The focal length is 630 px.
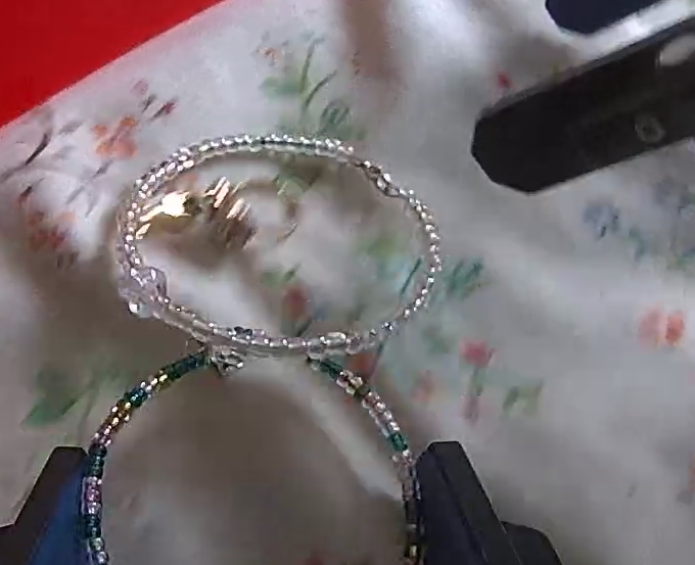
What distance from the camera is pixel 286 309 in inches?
5.72

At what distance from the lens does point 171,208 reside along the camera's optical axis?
0.499ft

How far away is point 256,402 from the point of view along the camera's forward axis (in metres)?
0.132

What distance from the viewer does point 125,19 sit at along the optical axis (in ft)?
0.542

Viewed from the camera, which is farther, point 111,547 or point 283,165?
point 283,165

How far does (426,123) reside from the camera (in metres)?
0.172

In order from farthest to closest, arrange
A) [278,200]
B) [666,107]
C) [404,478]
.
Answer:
[278,200] > [404,478] > [666,107]

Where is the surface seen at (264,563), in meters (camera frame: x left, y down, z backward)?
(0.013, 0.047, -0.118)

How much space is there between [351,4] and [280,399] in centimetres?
10.9

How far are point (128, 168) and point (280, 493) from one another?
7.6 centimetres

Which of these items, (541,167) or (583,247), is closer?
(541,167)

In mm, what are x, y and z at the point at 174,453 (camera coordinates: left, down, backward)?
(30, 30, -127)

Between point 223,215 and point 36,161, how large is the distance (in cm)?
4.3

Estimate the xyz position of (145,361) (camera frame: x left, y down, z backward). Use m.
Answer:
(0.037, 0.015, -0.134)

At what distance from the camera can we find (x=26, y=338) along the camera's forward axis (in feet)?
0.438

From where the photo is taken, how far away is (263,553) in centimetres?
11.9

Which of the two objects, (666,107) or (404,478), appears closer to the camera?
(666,107)

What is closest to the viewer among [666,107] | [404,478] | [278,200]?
[666,107]

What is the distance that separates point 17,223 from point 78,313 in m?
0.025

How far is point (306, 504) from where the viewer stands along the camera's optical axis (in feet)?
0.405

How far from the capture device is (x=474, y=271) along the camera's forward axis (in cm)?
15.4

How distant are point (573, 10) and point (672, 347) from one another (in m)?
0.087

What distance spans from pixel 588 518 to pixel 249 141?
105 mm
